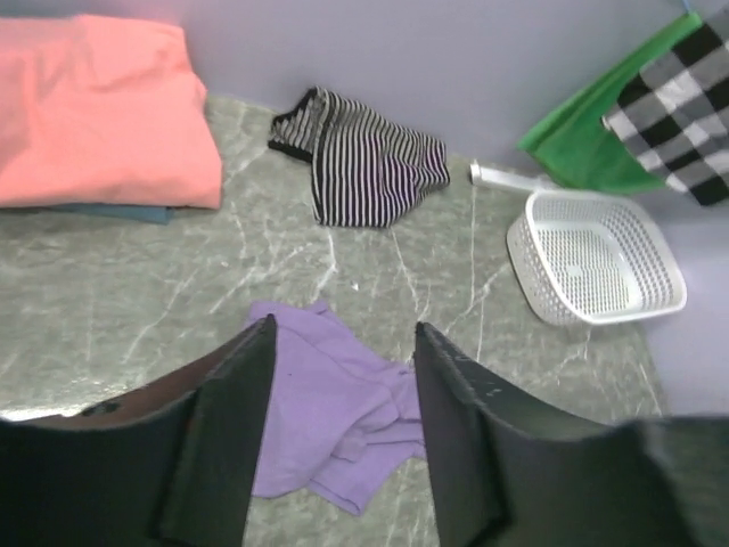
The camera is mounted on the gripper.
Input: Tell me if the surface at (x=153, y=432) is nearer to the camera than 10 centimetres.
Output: yes
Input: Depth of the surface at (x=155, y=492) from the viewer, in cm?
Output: 6.6
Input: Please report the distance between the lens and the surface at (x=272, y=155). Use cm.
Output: 64.8
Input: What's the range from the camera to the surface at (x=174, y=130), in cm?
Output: 51.9
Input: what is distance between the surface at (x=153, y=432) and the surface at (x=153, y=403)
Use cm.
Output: 1.4
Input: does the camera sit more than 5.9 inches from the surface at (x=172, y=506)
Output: no
